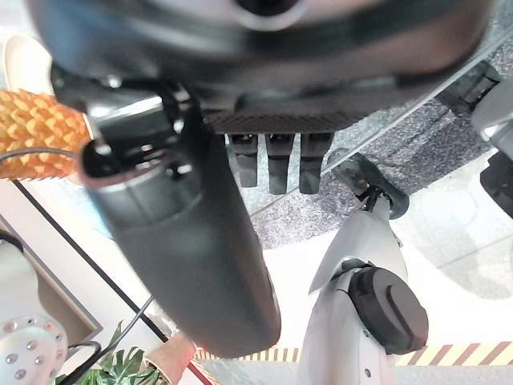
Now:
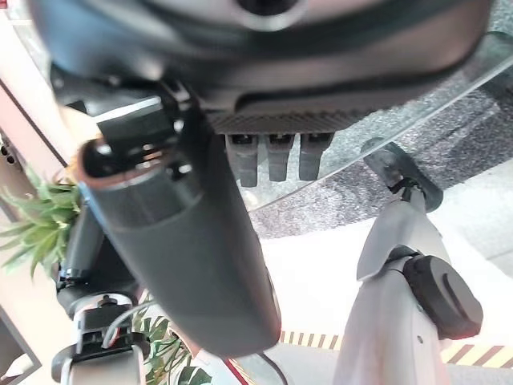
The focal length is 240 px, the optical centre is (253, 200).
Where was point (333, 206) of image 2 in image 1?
[305, 217]
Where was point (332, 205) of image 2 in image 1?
[305, 216]
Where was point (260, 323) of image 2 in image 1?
on the gripper
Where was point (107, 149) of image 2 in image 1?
on the gripper
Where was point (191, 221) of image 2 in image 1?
on the gripper
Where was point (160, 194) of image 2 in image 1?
on the gripper
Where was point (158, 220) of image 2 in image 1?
on the gripper
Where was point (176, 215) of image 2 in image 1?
on the gripper
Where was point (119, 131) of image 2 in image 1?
on the gripper
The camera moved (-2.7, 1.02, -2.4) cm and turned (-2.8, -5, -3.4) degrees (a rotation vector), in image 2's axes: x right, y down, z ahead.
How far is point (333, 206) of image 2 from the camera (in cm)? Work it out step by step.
Match in image 1: (305, 217)
Lens distortion: small
Corrected for the turn = (305, 217) rotated by (2.8, 5, 3.4) degrees = (326, 209)
Disparity in x = 326 − 333 = -7 px, too small to triangulate
Estimated depth ≈ 82.8 cm
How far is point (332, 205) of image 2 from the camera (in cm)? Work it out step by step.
Match in image 1: (305, 216)
Lens distortion: small
Corrected for the turn = (305, 216) rotated by (2.8, 5, 3.4) degrees = (327, 208)
Disparity in x = 327 − 332 = -5 px, too small to triangulate
Estimated depth ≈ 82.9 cm
